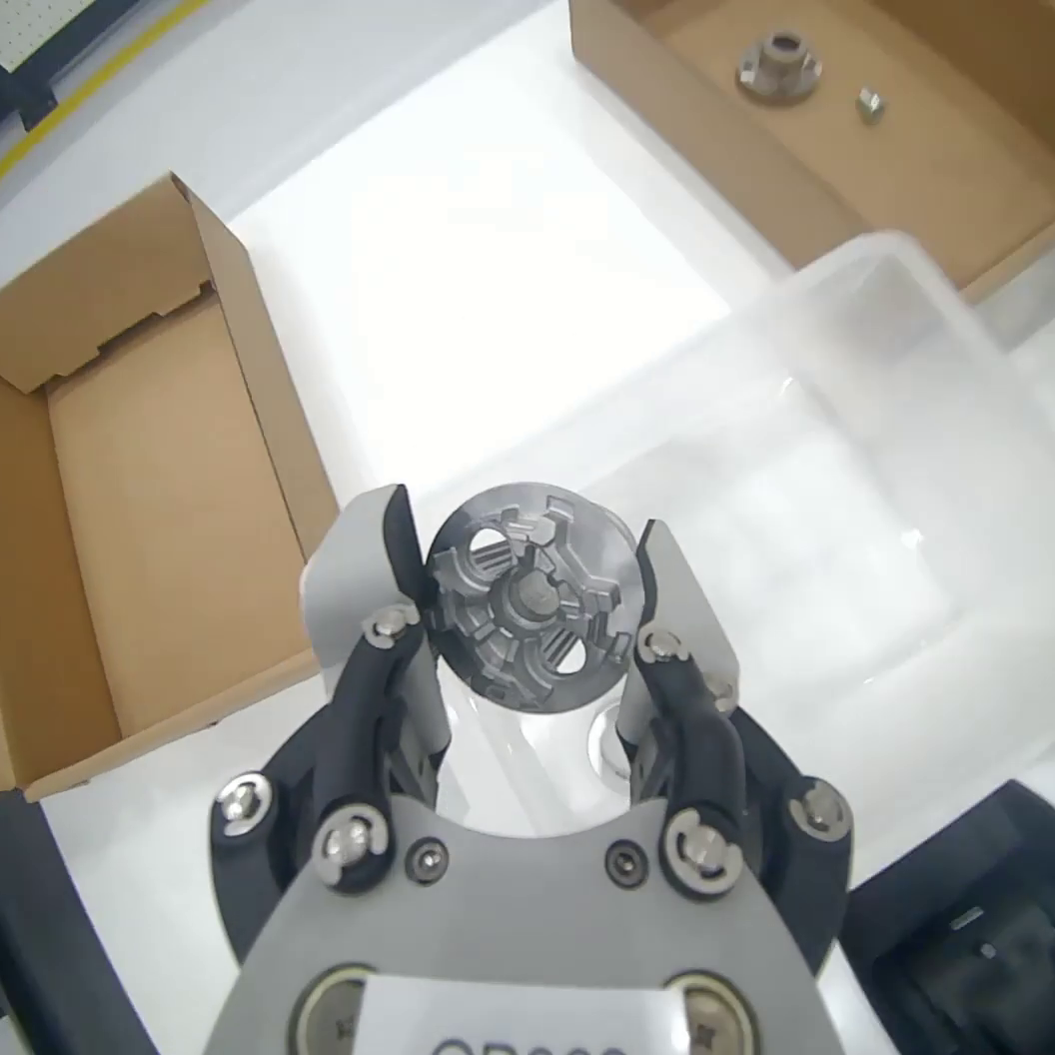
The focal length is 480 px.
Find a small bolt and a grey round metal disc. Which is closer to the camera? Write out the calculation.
Small bolt: pixel (867, 104), depth ≈ 26.9 cm
Grey round metal disc: pixel (520, 620), depth ≈ 12.2 cm
Comparison: 12.2 < 26.9
Closer to the camera: grey round metal disc
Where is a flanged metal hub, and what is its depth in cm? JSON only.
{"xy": [778, 64], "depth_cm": 25.6}
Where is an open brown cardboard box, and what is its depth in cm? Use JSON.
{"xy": [164, 478], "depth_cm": 33.8}
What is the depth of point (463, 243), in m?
0.318
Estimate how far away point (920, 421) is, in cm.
24.5
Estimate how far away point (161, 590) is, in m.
0.329
